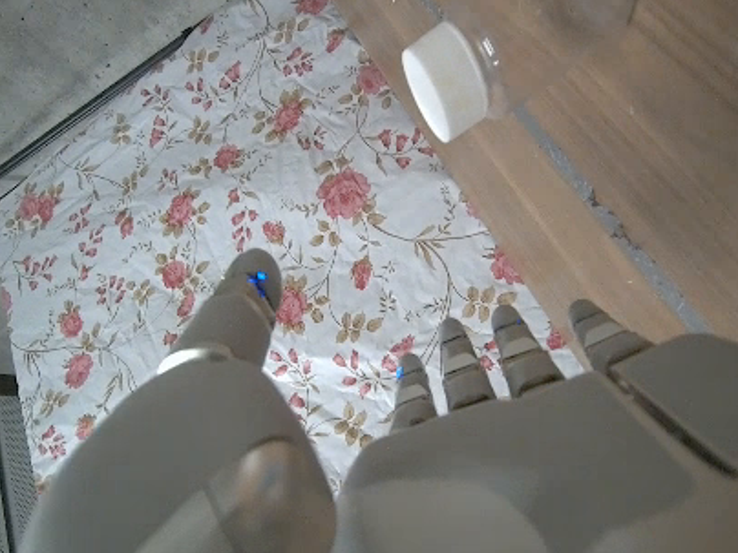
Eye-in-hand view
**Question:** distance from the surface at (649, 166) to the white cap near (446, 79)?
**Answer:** I'd say 11.0 centimeters.

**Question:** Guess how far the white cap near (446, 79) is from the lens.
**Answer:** Looks like 15.5 centimeters.

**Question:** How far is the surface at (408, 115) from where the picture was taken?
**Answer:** The surface at (408, 115) sits about 64.1 centimeters away.

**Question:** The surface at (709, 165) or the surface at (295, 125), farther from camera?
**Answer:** The surface at (295, 125), I'd say.

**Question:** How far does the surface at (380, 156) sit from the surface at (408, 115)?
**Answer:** ~7.2 centimeters

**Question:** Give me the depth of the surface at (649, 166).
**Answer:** It's 18.9 centimeters away.

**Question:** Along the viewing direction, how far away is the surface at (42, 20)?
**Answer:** That's 80.5 centimeters.

